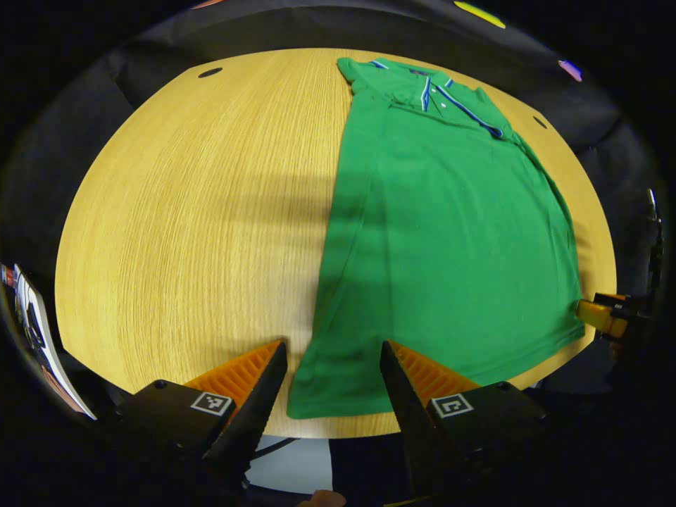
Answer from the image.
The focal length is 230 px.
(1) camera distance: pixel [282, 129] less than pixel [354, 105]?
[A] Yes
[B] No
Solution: [A] Yes
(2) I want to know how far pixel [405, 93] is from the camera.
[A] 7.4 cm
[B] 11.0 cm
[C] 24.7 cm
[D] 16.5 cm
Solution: [C] 24.7 cm
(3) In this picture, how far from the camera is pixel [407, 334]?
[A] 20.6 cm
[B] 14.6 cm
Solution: [B] 14.6 cm
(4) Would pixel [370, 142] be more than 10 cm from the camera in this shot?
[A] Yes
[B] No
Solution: [A] Yes
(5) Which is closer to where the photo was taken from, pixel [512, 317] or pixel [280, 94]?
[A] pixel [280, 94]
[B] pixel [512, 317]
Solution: [B] pixel [512, 317]
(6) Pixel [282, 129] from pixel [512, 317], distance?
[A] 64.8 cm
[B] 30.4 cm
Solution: [B] 30.4 cm
